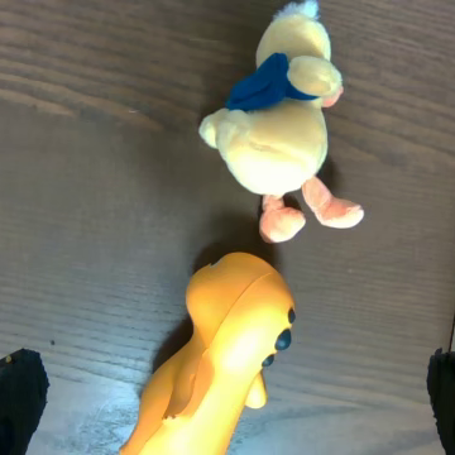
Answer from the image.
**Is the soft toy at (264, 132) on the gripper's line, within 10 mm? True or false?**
false

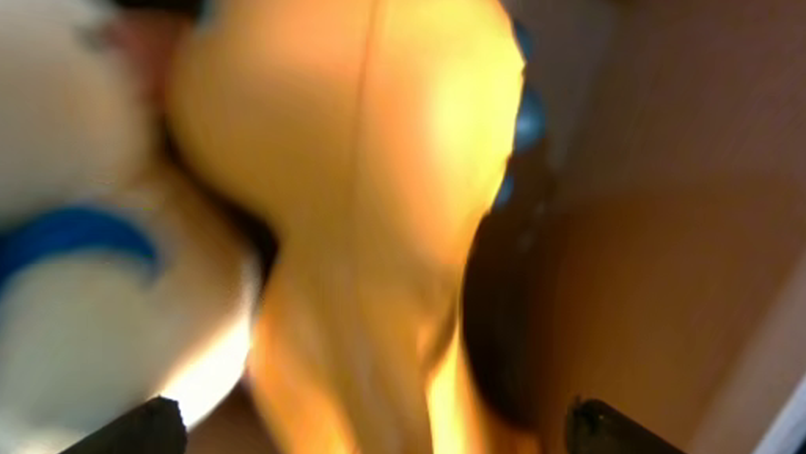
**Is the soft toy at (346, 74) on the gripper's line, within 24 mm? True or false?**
false

